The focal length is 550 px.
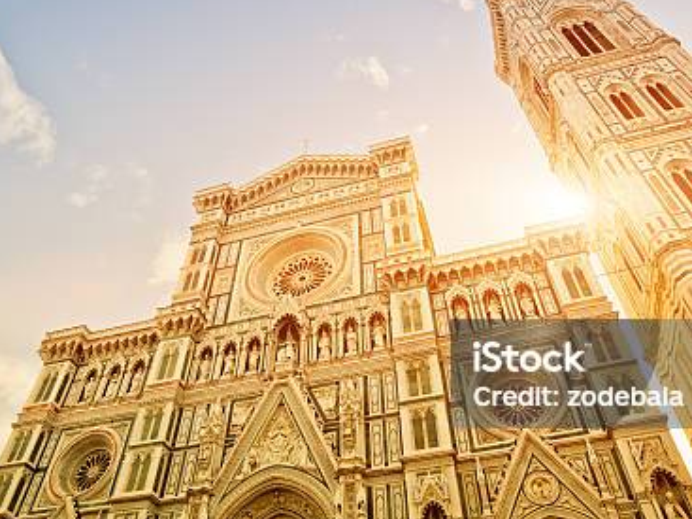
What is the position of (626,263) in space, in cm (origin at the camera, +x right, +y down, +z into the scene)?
(1110, 14, 2171)

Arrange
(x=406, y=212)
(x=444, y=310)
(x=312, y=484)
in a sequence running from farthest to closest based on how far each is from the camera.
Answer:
(x=406, y=212) > (x=444, y=310) > (x=312, y=484)

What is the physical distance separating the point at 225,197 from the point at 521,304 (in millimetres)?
16344

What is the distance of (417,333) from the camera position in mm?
18975

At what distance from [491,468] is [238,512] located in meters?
7.72

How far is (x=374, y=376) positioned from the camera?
751 inches

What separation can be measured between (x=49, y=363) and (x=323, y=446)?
13.7 meters

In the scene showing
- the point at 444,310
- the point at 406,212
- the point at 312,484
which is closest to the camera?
the point at 312,484

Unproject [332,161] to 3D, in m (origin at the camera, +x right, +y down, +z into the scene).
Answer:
(-0.68, -5.05, 28.13)

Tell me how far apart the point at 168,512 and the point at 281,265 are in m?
11.4

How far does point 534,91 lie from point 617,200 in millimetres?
13108

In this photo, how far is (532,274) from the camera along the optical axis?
19.9 metres

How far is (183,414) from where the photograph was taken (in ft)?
66.9

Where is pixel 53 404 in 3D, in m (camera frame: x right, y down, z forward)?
(-11.59, 5.74, 21.96)

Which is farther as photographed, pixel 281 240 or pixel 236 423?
pixel 281 240

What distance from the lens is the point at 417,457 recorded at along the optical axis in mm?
15917

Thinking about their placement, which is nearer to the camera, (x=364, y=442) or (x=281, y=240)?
(x=364, y=442)

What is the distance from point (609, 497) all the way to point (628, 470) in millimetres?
850

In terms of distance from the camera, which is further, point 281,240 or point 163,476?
point 281,240

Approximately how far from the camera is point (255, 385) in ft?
66.1

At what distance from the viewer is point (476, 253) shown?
21041mm

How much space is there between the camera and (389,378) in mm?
18813

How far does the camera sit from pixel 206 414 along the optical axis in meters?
20.1
